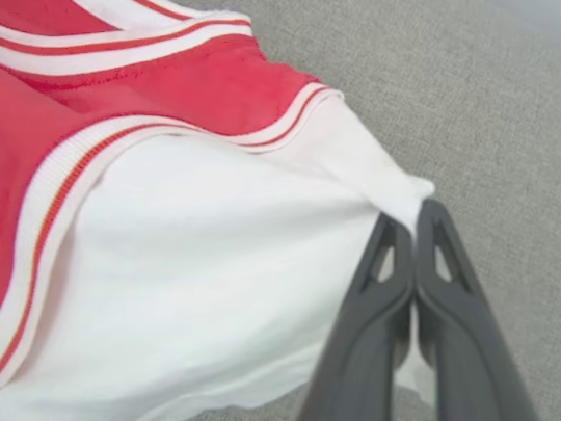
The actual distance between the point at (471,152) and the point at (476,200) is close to 3.0 cm.
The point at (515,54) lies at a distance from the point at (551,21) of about 22.8 cm.
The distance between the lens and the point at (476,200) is 27.1 cm.
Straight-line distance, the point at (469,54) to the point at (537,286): 15.3 cm.
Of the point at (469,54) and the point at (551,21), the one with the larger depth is the point at (551,21).
